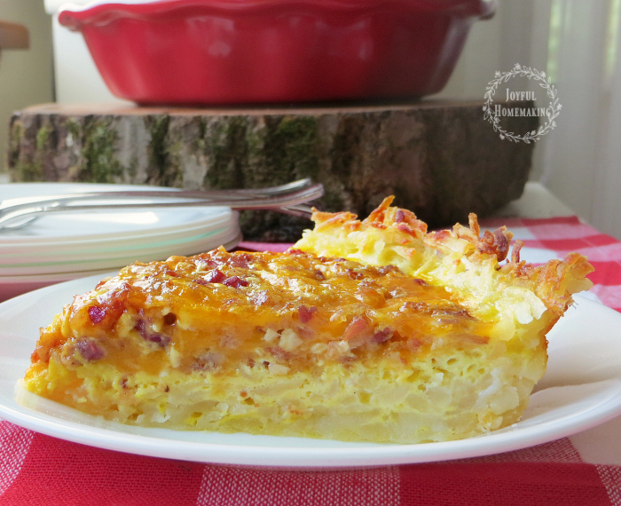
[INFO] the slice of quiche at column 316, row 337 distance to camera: 22.6 cm
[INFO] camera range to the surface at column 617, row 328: 24.5 cm
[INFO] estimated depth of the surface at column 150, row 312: 22.9 cm
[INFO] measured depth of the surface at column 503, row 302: 22.8 cm
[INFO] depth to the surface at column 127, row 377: 23.3 cm
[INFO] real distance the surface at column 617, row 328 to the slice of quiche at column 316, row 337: 7.4 cm
